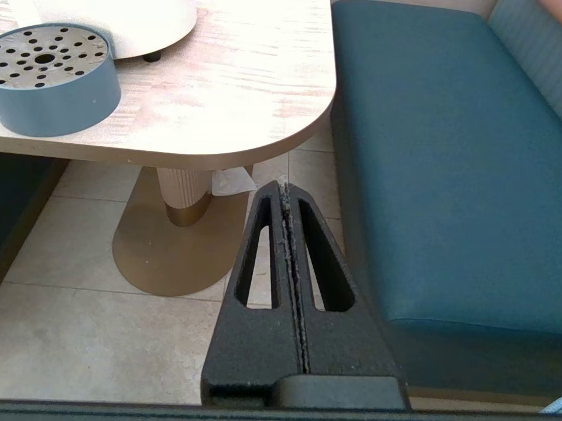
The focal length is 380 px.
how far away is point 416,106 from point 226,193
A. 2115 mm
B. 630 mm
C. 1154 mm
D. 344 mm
B
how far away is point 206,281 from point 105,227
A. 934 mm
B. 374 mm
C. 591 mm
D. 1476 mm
B
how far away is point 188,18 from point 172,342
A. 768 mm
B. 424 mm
A
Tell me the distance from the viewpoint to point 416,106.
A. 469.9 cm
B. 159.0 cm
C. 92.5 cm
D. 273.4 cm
C
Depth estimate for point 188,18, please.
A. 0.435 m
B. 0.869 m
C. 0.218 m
A
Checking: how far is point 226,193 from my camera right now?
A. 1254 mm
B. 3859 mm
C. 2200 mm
A
